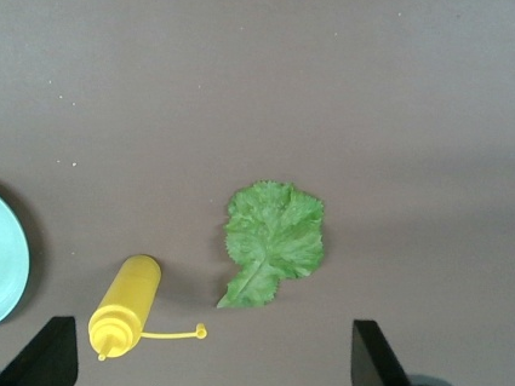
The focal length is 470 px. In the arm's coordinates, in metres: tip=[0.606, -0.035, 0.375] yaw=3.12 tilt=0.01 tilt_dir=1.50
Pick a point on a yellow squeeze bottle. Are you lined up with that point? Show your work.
Yellow squeeze bottle: at (125, 305)
Going straight down, the gripper lands at: (237, 168)
Gap right in the picture ≈ -0.102 m
Gap up in the picture ≈ -0.106 m
Picture right, in the arm's axes = (cos(yaw), sin(yaw)) = (cos(3.12), sin(3.12)) = (-1.000, 0.022)
Picture up, in the arm's axes = (-sin(yaw), cos(yaw)) = (-0.022, -1.000)
Move = gap right · picture right + gap up · picture up = -0.102 · (-1.000, 0.022) + (-0.106) · (-0.022, -1.000) = (0.104, 0.104) m
Goal = tip + move = (0.606, -0.035) + (0.104, 0.104) = (0.710, 0.069) m
Distance to move = √(0.104² + 0.104²) = 0.147 m
Lined up (within 0.02 m)? 0.147 ≥ 0.02, so no
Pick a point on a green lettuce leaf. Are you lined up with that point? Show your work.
Green lettuce leaf: at (274, 241)
Going straight down, the gripper lands at: (237, 168)
Gap right in the picture ≈ 0.042 m
Gap up in the picture ≈ -0.082 m
Picture right, in the arm's axes = (cos(yaw), sin(yaw)) = (cos(3.12), sin(3.12)) = (-1.000, 0.022)
Picture up, in the arm's axes = (-sin(yaw), cos(yaw)) = (-0.022, -1.000)
Move = gap right · picture right + gap up · picture up = 0.042 · (-1.000, 0.022) + (-0.082) · (-0.022, -1.000) = (-0.040, 0.083) m
Goal = tip + move = (0.606, -0.035) + (-0.040, 0.083) = (0.566, 0.048) m
Distance to move = √((-0.040)² + 0.083²) = 0.092 m
Lined up (within 0.02 m)? 0.092 ≥ 0.02, so no
